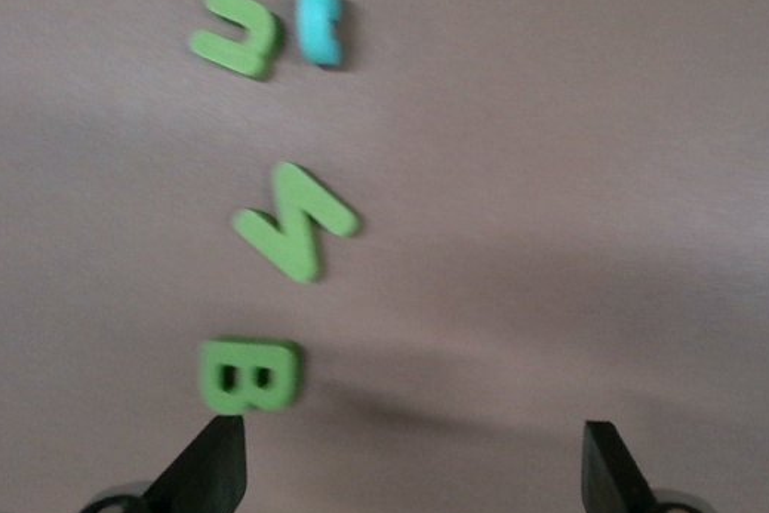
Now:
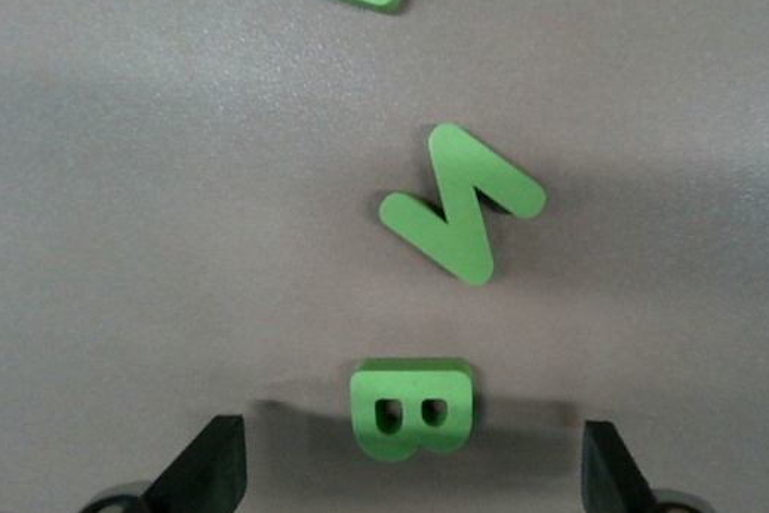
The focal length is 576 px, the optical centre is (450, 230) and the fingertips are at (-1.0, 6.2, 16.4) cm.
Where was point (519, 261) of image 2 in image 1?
[337, 269]
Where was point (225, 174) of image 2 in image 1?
[124, 184]
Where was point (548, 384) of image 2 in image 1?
[359, 365]
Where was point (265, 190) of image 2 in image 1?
[152, 199]
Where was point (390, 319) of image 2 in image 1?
[236, 302]
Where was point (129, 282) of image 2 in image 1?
[40, 260]
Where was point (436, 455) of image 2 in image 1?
[265, 411]
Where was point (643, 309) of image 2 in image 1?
[432, 314]
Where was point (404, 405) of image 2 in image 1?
[239, 370]
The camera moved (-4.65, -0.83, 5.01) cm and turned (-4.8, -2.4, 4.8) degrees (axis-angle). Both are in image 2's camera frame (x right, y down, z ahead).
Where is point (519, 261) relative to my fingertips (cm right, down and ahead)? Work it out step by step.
In image 1: (337, 269)
Lens distortion: small
With the camera's turn undone = (337, 269) rotated by (4.8, 2.4, -4.8) degrees = (364, 229)
Shift in x = 364 − 519 = -155 px
Pixels from centre = 364 − 450 = -86 px
Depth = (focal length × move right − pixels from centre × move ahead) ÷ shift = (576 × (-4.65) − (-86) × 5.01) ÷ (-155) = (-2678.4 − (-430.86)) ÷ (-155) = -2247.54 ÷ (-155) = 14.5 cm
Right of the camera = (x − centre x) × depth ÷ focal length = (519 − 450) × 14.5 ÷ 576 = 1.7 cm
Down from the camera = (y − centre y) × depth ÷ focal length = (261 − 230) × 14.5 ÷ 576 = 0.8 cm
Offset = (right, down, depth) − fingertips = (1.7, 0.8, 14.5) − (-1.0, 6.2, 16.4) = (2.7, -5.4, -1.9) cm
Between the fingers? no
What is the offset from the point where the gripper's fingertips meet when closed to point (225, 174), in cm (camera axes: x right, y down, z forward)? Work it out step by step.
In image 1: (124, 184)
Lens distortion: small
With the camera's turn undone = (124, 184) rotated by (4.8, 2.4, -4.8) degrees = (148, 163)
Shift in x = 148 − 225 = -77 px
Pixels from centre = 148 − 450 = -302 px
Depth = (focal length × move right − pixels from centre × move ahead) ÷ shift = (576 × (-4.65) − (-302) × 5.01) ÷ (-77) = (-2678.4 − (-1513.02)) ÷ (-77) = -1165.38 ÷ (-77) = 15.1 cm
Right of the camera = (x − centre x) × depth ÷ focal length = (225 − 450) × 15.1 ÷ 576 = -5.9 cm
Down from the camera = (y − centre y) × depth ÷ focal length = (174 − 230) × 15.1 ÷ 576 = -1.5 cm
Offset = (right, down, depth) − fingertips = (-5.9, -1.5, 15.1) − (-1.0, 6.2, 16.4) = (-4.9, -7.7, -1.3) cm
Between the fingers? no
